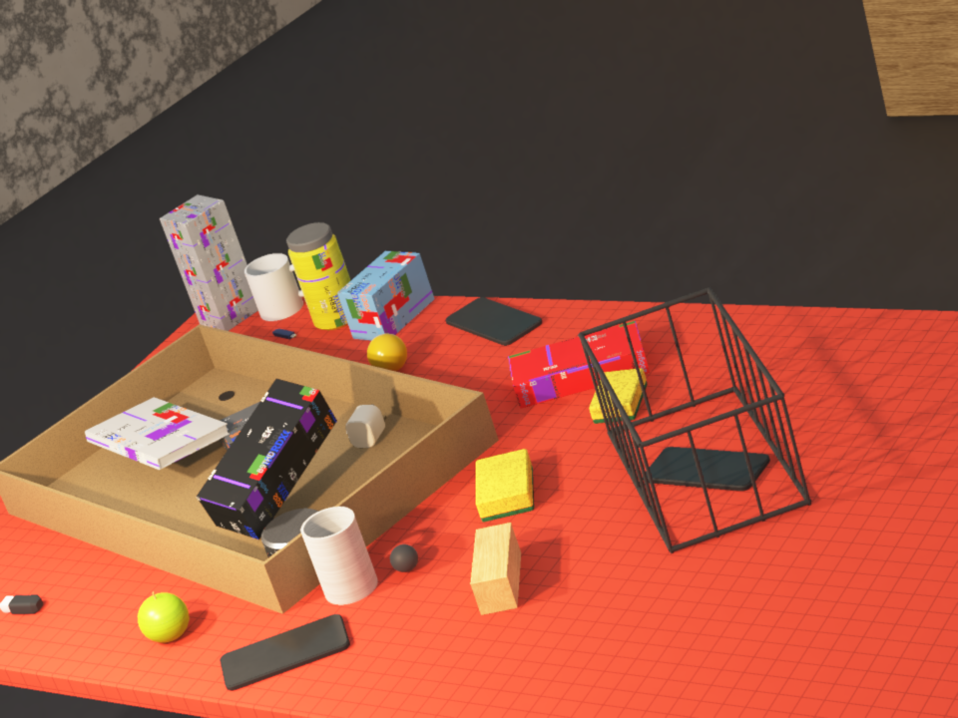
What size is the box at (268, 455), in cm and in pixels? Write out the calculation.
Real size ≈ 21.2 cm
Edges: (221, 527), (313, 389)
Size in the image = √((313 - 221)² + (527 - 389)²) = 166 px
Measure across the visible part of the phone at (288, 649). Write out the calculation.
Real size ≈ 15.4 cm
Edges: (223, 674), (345, 629)
Size in the image = √((345 - 223)² + (674 - 629)²) = 130 px
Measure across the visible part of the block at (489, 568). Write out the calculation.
Real size ≈ 5.8 cm
Edges: (472, 568), (519, 568)
Size in the image = 519 - 472 = 47 px
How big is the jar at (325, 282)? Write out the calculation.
Real size ≈ 16.1 cm
Edges: (305, 225), (341, 327)
Size in the image = √((341 - 305)² + (327 - 225)²) = 108 px
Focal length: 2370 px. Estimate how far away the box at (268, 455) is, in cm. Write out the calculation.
Depth = focal length × real size / size in the image = 2370 × 21.2 / 166 = 302.7 cm
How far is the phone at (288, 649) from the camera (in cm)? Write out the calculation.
Depth = focal length × real size / size in the image = 2370 × 15.4 / 130 = 280.8 cm
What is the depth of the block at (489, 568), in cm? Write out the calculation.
Depth = focal length × real size / size in the image = 2370 × 5.8 / 47 = 292.5 cm
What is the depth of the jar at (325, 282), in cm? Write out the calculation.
Depth = focal length × real size / size in the image = 2370 × 16.1 / 108 = 353.3 cm
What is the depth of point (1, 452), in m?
4.884
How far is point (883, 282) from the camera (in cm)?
447.3
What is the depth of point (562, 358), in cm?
318.0
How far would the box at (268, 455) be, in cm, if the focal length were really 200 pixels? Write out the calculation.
Depth = focal length × real size / size in the image = 200 × 21.2 / 166 = 25.5 cm
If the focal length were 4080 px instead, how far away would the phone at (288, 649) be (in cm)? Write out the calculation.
Depth = focal length × real size / size in the image = 4080 × 15.4 / 130 = 483.3 cm
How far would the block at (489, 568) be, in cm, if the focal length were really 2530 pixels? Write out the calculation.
Depth = focal length × real size / size in the image = 2530 × 5.8 / 47 = 312.2 cm
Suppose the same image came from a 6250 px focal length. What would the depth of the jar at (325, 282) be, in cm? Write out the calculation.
Depth = focal length × real size / size in the image = 6250 × 16.1 / 108 = 931.7 cm
